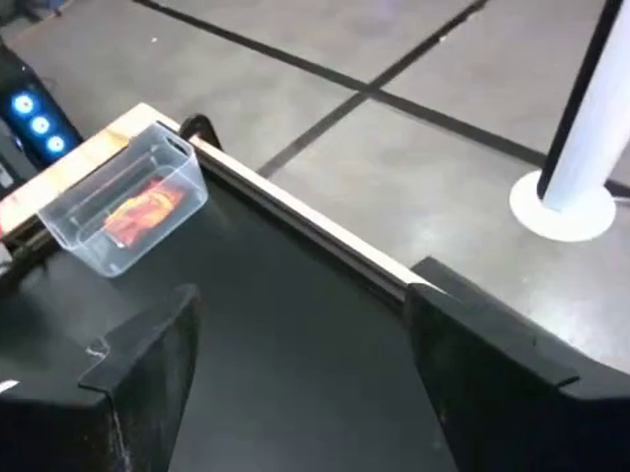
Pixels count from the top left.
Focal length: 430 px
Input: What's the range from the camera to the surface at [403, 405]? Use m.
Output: About 0.394 metres from the camera.
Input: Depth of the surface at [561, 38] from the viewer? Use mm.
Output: The surface at [561, 38] sits about 2083 millimetres away.
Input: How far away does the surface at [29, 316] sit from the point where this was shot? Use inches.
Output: About 20.2 inches from the camera.
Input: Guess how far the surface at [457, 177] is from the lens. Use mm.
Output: The depth is 1661 millimetres.
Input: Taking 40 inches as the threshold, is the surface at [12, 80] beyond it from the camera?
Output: yes
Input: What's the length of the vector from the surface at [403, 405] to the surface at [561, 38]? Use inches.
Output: Close to 88.9 inches.
